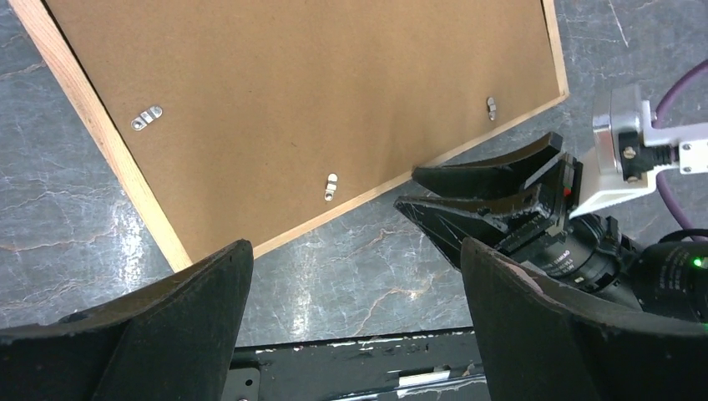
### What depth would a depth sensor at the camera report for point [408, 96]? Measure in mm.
342 millimeters

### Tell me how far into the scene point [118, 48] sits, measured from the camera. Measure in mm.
239 millimeters

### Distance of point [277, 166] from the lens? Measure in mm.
294 millimeters

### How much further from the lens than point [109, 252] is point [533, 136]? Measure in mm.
152 millimeters

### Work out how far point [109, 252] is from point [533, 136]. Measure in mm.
435 millimeters

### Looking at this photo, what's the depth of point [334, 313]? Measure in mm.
353 millimeters

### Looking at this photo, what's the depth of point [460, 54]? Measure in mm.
359 millimeters

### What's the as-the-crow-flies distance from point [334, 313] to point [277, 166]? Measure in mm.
156 millimeters

